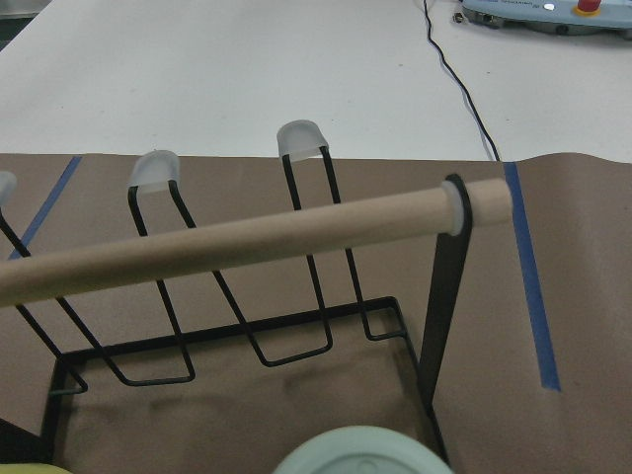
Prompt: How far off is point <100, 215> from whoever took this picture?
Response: roughly 399 millimeters

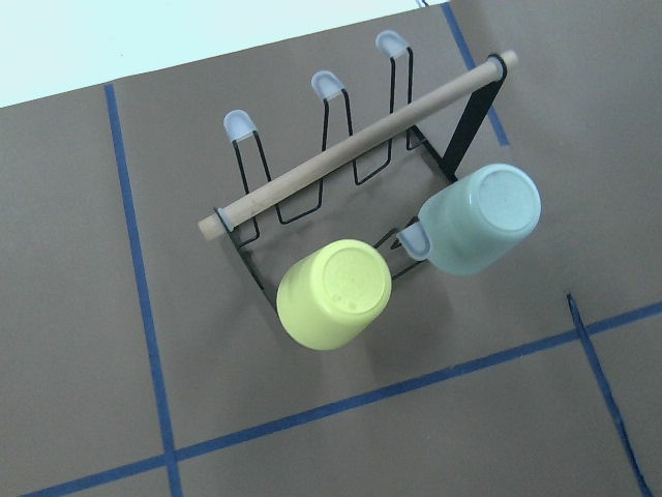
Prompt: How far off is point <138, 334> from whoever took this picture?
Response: roughly 464 millimeters

